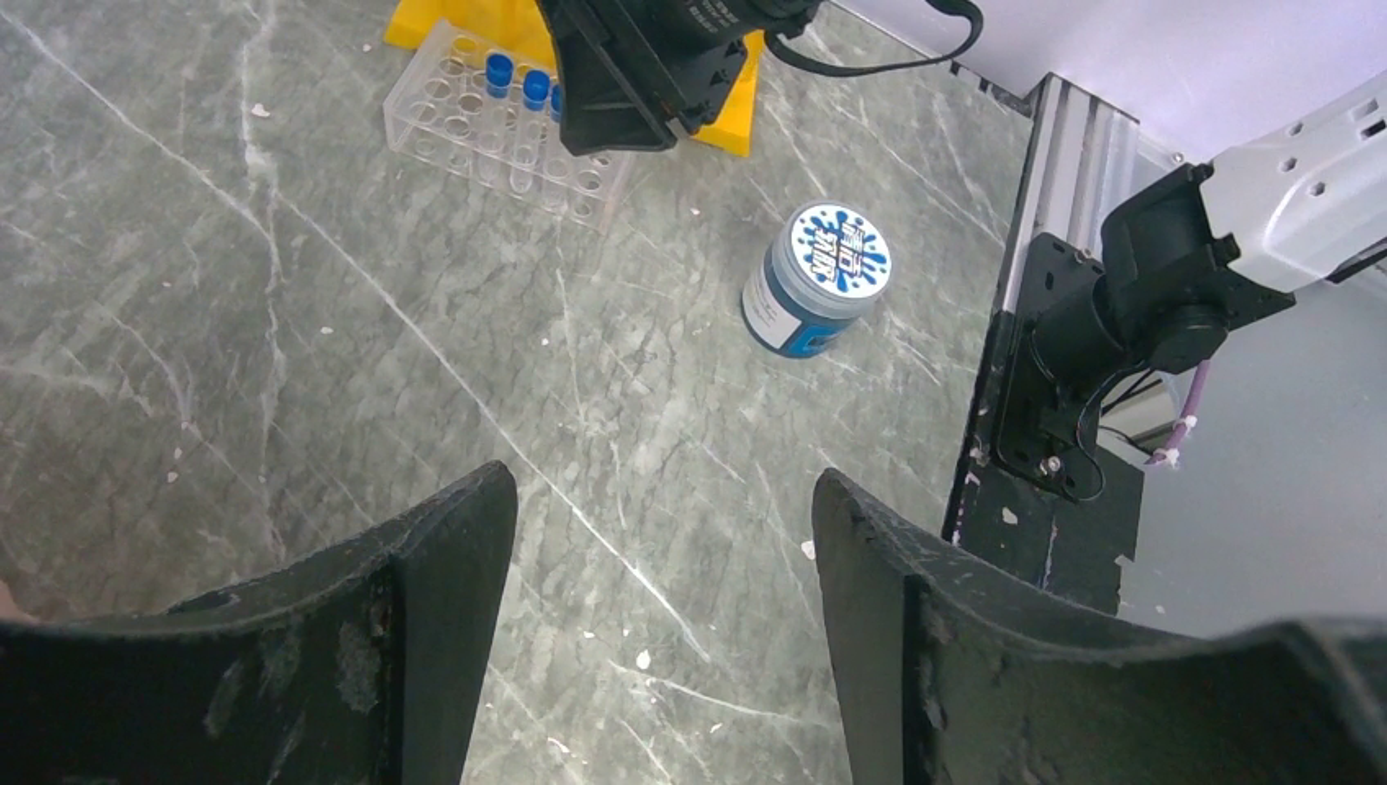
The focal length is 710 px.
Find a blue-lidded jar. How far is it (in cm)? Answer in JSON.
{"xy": [821, 277], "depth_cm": 36.3}
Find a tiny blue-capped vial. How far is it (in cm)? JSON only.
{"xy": [498, 64], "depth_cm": 34.3}
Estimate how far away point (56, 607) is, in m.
0.28
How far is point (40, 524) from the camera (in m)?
0.29
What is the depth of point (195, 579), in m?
0.30
